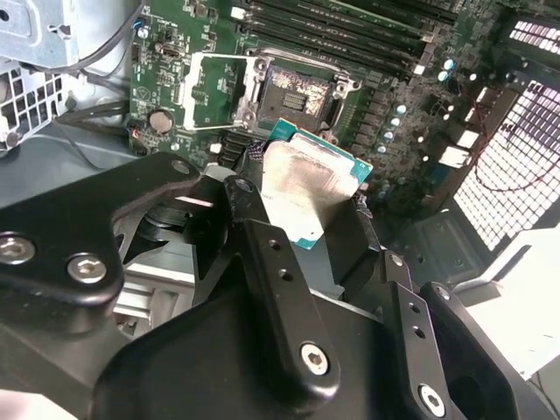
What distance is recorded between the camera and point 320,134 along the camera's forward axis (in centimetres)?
31.9

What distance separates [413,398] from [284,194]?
9.6 cm

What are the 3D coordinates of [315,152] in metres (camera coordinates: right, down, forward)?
(0.015, -0.022, 0.137)

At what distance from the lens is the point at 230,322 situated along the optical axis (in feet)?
0.23

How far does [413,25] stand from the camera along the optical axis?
0.27 meters

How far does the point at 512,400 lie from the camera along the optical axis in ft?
0.26

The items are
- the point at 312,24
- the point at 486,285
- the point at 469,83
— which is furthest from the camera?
the point at 469,83

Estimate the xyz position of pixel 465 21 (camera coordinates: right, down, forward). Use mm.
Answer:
(147, -147, 269)

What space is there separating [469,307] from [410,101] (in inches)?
7.00

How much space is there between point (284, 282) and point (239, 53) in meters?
0.26

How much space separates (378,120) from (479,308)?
0.18 metres

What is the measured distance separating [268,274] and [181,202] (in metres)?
0.04

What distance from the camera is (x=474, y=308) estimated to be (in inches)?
9.67

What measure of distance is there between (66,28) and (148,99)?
0.11 m

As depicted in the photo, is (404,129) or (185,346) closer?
(185,346)

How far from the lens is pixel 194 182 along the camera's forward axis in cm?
10.3

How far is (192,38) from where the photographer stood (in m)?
0.28

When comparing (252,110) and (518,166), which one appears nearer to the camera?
(518,166)

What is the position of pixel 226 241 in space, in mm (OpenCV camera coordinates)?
(-15, 9, 98)

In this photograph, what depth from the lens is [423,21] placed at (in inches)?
10.55

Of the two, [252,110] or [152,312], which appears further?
[152,312]

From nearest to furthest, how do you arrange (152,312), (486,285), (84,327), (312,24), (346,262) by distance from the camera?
(84,327), (346,262), (486,285), (312,24), (152,312)

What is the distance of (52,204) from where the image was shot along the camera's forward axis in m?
0.07
